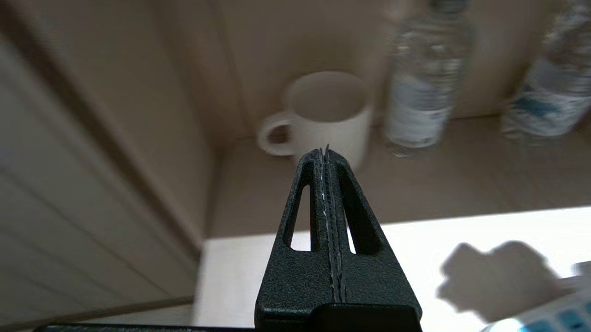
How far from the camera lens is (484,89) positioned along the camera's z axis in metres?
0.402

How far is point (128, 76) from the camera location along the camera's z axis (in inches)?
8.39

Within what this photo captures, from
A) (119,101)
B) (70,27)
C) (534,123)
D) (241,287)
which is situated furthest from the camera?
(534,123)

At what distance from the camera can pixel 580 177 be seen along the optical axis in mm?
353

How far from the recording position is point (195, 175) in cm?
34.4

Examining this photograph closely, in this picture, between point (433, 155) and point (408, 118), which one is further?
point (433, 155)

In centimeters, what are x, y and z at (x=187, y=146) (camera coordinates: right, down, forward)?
(-11.6, -2.8, 33.1)

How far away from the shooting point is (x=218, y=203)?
0.370m

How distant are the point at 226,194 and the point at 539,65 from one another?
37.6 cm

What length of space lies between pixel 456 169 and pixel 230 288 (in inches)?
12.06

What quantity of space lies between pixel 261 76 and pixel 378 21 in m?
0.147

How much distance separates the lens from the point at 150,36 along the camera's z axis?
267 millimetres

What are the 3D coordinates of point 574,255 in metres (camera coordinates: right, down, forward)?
(0.278, 0.083, 0.294)

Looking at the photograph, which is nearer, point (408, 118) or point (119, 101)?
point (119, 101)

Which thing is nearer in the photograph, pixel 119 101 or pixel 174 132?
pixel 119 101

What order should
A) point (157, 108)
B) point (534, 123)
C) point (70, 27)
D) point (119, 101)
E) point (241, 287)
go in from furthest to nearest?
point (534, 123) → point (241, 287) → point (157, 108) → point (119, 101) → point (70, 27)

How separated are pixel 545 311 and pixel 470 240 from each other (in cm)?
8.6

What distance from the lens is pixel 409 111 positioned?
32.7cm

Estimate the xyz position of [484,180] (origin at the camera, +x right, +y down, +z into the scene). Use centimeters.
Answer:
(23.5, 1.0, 36.7)

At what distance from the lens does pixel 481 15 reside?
13.12 inches

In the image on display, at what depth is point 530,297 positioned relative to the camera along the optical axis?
0.274 m

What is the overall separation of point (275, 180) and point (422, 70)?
20.9cm

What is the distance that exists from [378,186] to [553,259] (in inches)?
7.26
